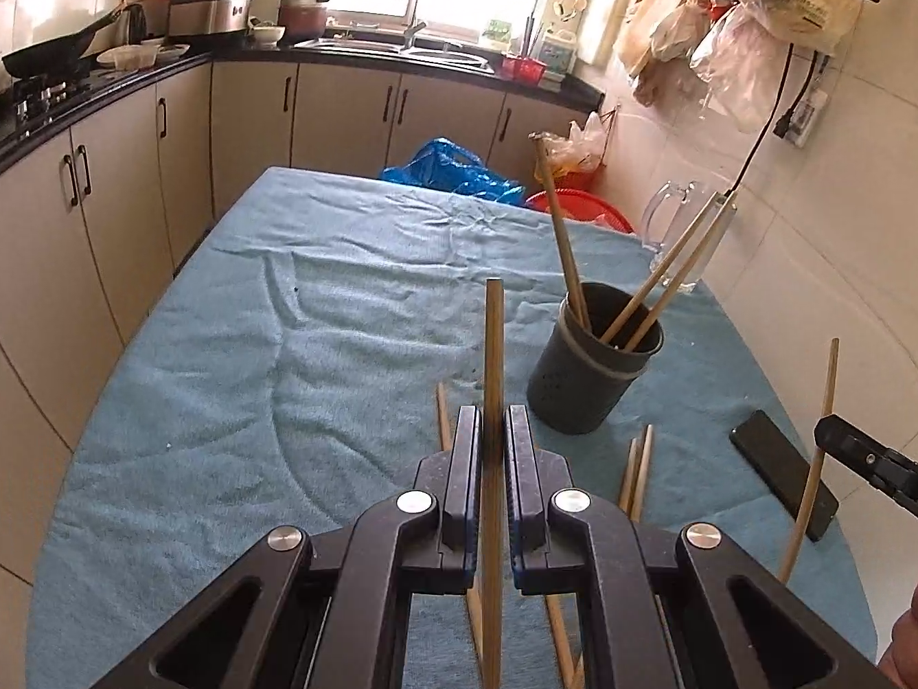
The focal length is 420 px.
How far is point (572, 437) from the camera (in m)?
0.34
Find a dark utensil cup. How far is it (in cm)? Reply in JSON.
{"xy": [578, 379], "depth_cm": 30.2}
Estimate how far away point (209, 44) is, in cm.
102.2
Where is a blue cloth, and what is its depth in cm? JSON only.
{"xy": [273, 389], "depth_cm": 28.6}
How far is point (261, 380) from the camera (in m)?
0.29
